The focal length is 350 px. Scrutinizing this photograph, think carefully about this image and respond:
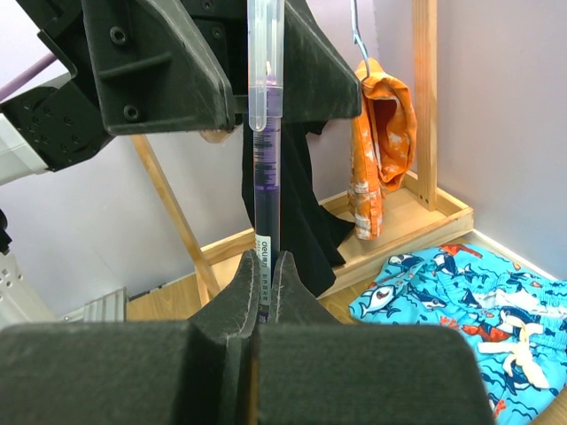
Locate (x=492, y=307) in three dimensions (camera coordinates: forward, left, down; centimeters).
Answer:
(54.8, -32.8, 14.8)

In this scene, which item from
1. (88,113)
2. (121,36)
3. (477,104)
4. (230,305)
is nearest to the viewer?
(230,305)

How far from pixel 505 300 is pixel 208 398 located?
2.012ft

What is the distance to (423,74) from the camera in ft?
2.105

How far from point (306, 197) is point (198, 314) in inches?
17.81

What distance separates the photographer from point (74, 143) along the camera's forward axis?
0.814 ft

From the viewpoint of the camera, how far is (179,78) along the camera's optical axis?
0.109 meters

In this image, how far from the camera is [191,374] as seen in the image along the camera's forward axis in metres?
0.041

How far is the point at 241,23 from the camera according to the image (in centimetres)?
17.3

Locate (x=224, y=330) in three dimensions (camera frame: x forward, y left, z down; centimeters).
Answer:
(7.1, 1.3, 2.4)

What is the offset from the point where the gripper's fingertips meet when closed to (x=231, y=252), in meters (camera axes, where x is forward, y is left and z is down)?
(0.670, 0.121, 0.071)

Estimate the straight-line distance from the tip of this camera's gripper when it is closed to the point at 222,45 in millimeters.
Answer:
108

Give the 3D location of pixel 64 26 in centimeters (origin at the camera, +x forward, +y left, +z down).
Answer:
(21.3, 13.7, -11.6)

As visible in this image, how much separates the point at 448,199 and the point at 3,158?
74.3 cm

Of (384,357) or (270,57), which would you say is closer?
(384,357)

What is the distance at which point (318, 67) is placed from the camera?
130 mm

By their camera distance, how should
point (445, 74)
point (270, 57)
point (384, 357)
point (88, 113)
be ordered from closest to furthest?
point (384, 357) < point (270, 57) < point (88, 113) < point (445, 74)

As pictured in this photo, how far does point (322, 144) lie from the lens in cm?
81.5

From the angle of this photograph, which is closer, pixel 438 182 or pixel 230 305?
pixel 230 305

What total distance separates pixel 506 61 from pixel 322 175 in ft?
1.430

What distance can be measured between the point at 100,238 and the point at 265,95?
29.60 inches

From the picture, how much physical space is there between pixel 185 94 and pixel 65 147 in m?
0.195

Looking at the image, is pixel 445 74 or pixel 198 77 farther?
pixel 445 74

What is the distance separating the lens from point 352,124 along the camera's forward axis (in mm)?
561

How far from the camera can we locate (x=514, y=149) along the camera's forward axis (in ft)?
1.887

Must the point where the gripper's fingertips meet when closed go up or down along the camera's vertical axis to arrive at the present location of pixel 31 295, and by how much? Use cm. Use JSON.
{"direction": "down", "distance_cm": 8.3}

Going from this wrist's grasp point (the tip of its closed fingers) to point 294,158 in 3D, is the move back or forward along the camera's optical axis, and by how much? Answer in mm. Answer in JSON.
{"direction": "forward", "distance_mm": 347}
